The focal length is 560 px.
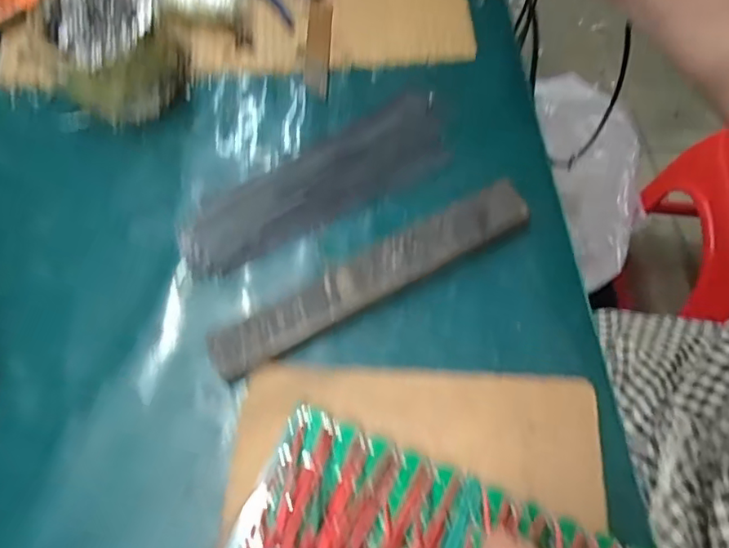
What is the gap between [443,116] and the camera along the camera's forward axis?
1.287ft

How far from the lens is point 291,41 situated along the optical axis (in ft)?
1.406

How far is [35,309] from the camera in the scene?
333mm

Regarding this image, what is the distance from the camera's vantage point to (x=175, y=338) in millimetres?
327

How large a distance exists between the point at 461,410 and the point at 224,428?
132 millimetres

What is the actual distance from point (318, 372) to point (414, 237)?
10.1 centimetres

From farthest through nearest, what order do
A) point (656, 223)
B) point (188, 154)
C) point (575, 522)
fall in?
point (656, 223) → point (188, 154) → point (575, 522)

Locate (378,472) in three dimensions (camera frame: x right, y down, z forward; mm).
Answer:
(7, 102, 286)

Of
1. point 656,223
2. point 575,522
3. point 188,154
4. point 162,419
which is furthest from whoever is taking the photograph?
point 656,223

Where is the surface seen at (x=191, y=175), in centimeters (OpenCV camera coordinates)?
(-11.8, -6.7, 38.0)

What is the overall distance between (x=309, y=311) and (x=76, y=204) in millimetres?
177

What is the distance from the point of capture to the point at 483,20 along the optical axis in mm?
437

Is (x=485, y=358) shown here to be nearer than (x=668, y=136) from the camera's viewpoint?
Yes

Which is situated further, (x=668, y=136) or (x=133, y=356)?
(x=668, y=136)

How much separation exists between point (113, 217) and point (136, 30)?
0.122 meters

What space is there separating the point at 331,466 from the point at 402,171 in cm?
19.0

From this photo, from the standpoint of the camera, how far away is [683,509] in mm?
343

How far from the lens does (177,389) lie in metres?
0.318

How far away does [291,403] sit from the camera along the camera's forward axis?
0.308 m

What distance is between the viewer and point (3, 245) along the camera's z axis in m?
0.342

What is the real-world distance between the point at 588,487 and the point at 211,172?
0.985 ft

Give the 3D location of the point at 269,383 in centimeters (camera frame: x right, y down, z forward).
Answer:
(-5.3, 6.2, 31.3)

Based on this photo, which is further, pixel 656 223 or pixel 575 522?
pixel 656 223
